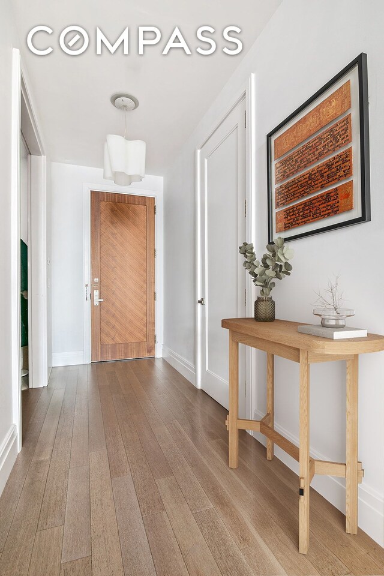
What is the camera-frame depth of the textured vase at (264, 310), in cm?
162.9
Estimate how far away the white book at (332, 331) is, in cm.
112.8
